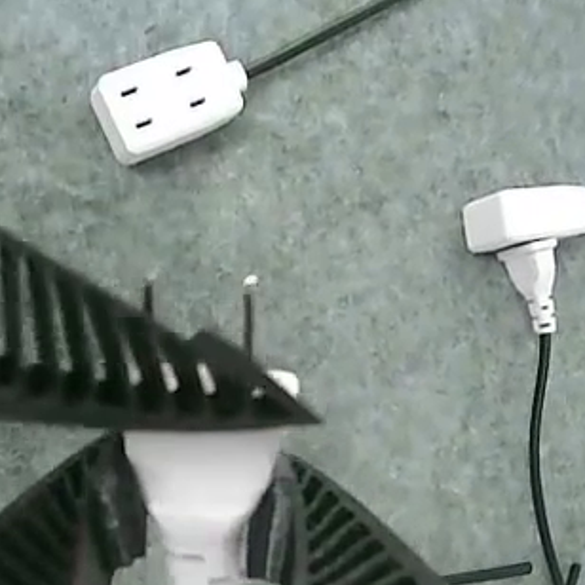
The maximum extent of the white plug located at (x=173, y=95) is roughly 5.8 cm.
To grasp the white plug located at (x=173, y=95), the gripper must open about 3.1 cm.
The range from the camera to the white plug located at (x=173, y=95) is 30.2 cm.
